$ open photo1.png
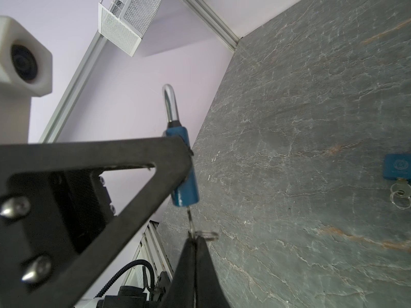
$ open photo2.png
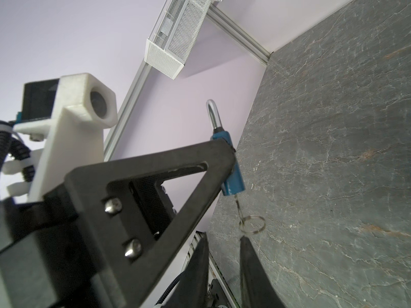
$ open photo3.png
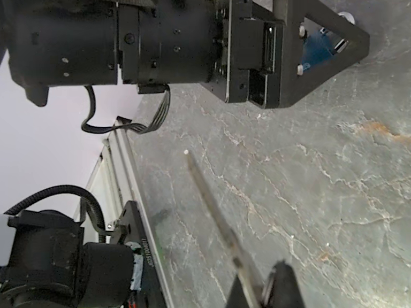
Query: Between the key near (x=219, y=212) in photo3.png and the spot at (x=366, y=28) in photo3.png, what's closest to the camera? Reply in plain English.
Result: The spot at (x=366, y=28) in photo3.png sits closer.
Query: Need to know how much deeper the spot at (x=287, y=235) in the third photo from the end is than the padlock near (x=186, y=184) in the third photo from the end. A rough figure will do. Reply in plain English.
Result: About 178 mm further away.
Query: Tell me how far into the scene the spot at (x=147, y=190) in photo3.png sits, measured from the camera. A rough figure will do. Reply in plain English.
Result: Its depth is about 523 mm.
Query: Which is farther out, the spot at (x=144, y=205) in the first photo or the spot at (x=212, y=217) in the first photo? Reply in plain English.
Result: It's the spot at (x=212, y=217) in the first photo.
